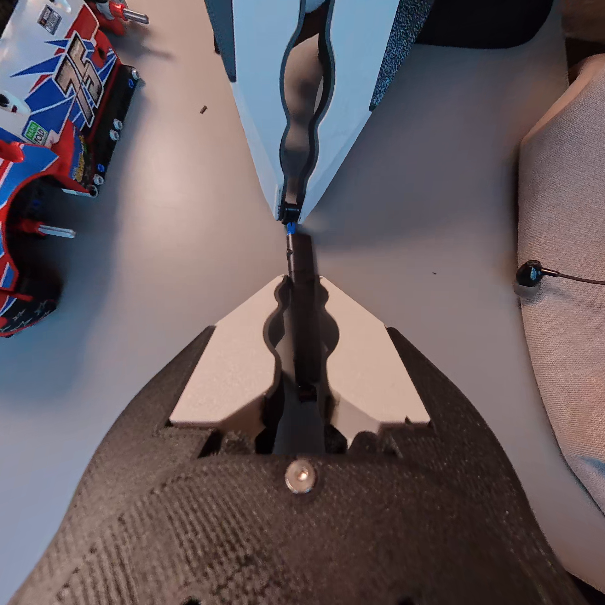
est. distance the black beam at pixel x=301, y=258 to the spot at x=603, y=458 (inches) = 7.1
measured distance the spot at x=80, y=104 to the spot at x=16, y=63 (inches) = 1.0
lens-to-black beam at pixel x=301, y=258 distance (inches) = 6.0
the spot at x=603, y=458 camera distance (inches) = 4.8
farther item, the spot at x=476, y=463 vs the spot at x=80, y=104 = spot at x=80, y=104
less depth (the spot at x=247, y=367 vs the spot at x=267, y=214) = spot at x=247, y=367
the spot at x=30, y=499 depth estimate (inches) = 5.0
